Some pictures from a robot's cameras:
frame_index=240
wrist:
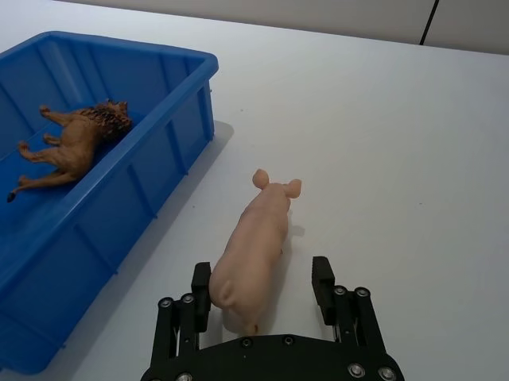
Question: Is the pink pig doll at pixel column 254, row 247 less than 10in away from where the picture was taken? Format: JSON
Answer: {"answer": true}

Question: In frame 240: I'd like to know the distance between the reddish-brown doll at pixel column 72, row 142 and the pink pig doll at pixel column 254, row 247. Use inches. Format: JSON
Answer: {"answer_in": 7.2}

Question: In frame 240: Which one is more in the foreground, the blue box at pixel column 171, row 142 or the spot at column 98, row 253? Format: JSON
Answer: {"answer": "spot at column 98, row 253"}

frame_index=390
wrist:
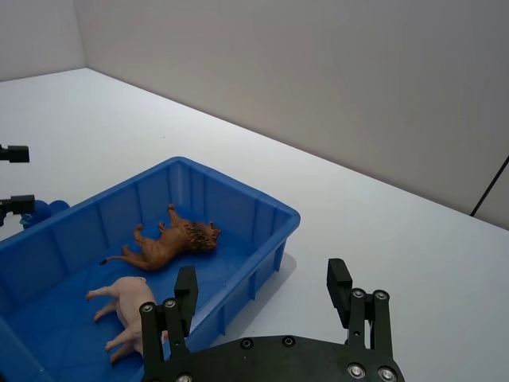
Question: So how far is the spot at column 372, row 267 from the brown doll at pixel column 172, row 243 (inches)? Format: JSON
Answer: {"answer_in": 9.1}

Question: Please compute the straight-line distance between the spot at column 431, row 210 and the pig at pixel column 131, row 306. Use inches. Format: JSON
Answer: {"answer_in": 16.8}

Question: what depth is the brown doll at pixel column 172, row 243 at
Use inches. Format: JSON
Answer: {"answer_in": 13.1}

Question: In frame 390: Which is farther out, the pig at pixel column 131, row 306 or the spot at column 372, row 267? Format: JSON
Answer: {"answer": "spot at column 372, row 267"}

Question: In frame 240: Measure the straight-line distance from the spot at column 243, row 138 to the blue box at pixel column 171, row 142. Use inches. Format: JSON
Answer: {"answer_in": 3.4}

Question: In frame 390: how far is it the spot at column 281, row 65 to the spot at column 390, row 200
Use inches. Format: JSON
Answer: {"answer_in": 11.4}

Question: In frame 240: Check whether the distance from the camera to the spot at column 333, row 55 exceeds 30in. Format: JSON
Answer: {"answer": false}

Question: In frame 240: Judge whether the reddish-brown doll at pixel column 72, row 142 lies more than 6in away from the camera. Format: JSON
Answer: {"answer": true}

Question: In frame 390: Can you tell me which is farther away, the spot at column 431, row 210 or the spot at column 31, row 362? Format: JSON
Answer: {"answer": "spot at column 431, row 210"}

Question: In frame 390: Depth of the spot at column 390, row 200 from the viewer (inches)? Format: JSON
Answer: {"answer_in": 18.8}

